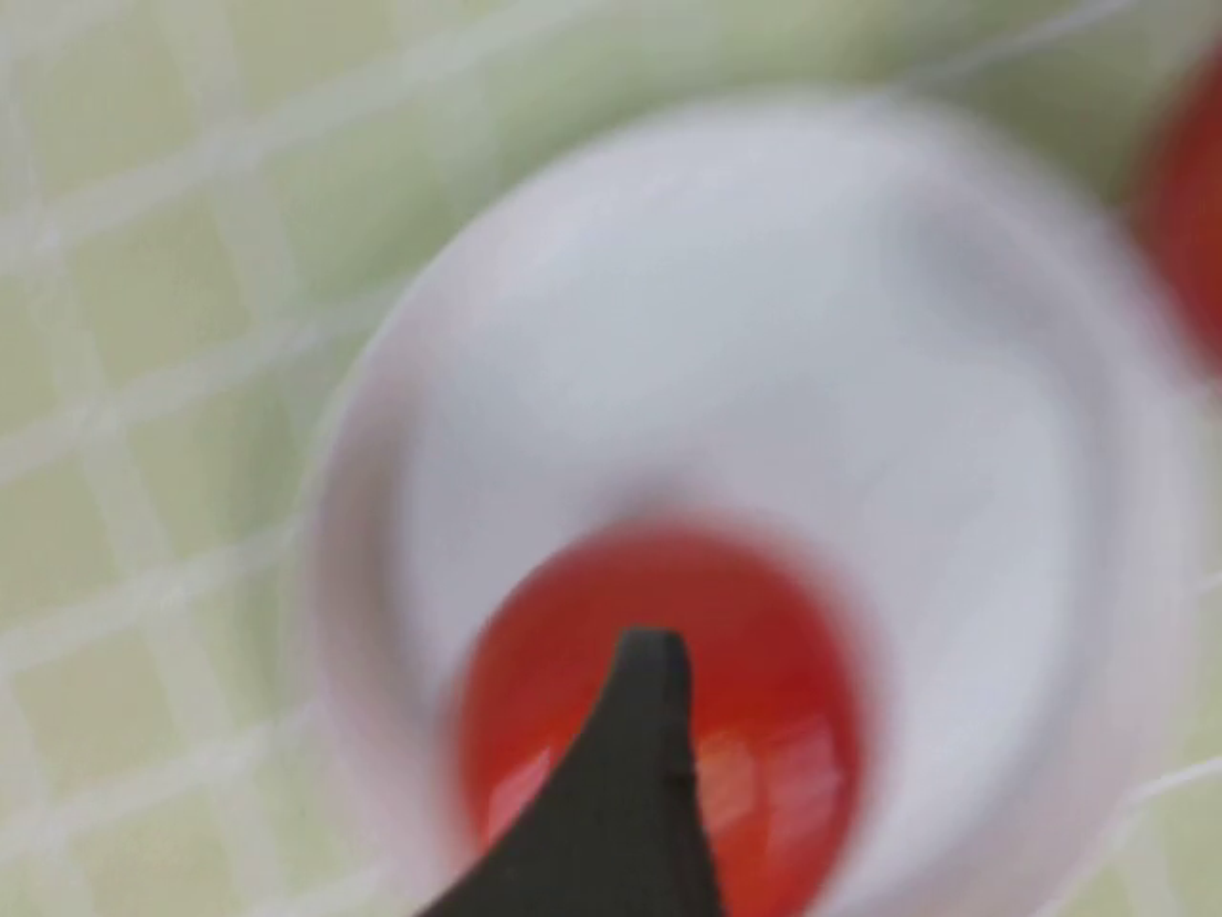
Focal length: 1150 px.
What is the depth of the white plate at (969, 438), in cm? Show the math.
True size ≈ 17.9 cm
Opposite edges: (321, 490), (1193, 517)
Size in pixels = √((1193 − 321)² + (517 − 490)²) = 872 px
Depth = focal length × true size ÷ size in pixels = 1150 × 17.9 ÷ 872 = 23.6 cm
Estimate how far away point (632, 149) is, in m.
0.23
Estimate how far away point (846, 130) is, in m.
0.23
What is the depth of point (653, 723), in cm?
9.0
